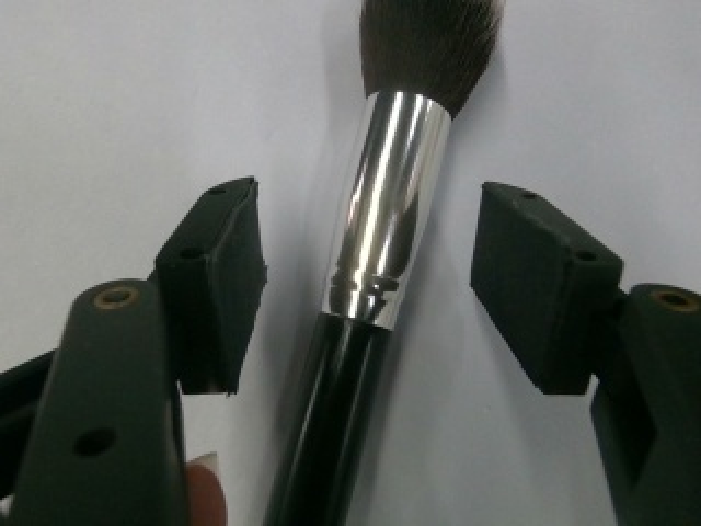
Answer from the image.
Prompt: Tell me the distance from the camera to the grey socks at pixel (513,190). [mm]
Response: Not in frame.

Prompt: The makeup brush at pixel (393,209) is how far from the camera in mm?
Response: 104

